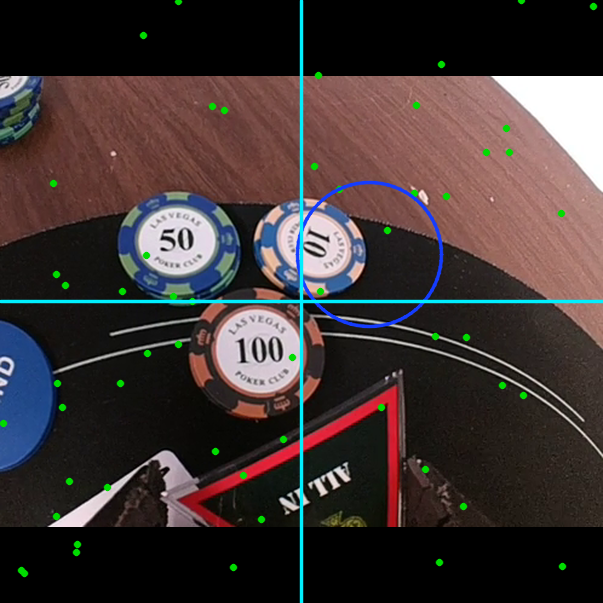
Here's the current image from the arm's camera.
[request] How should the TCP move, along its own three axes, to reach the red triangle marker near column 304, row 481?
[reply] right 0.4 cm, up 0.6 cm, back 0.3 cm
